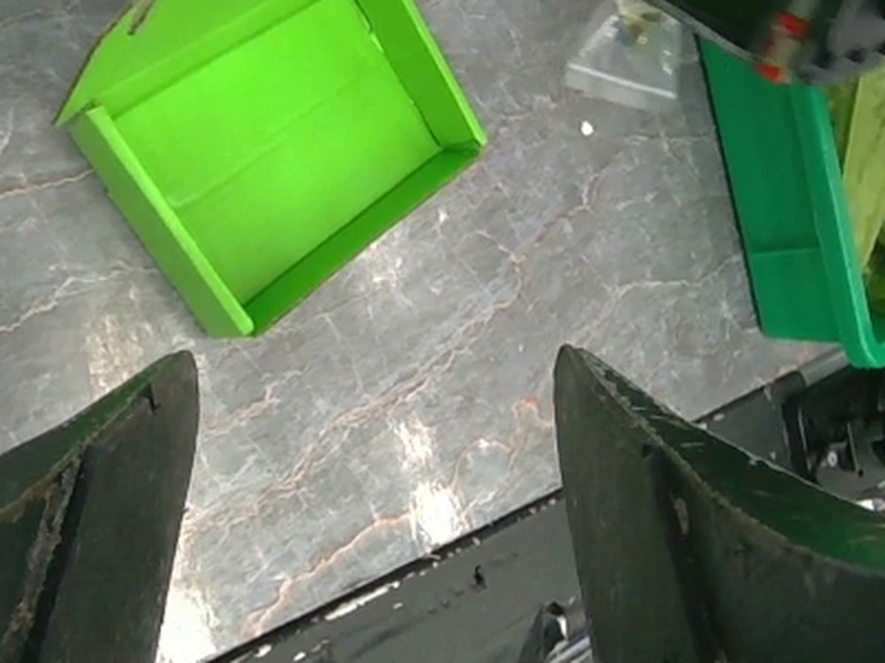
> What is the distance between the camera and the box located at (271, 109)?
About 30.4 cm.
> In this picture, the box located at (271, 109) is left of the gripper or right?
Left.
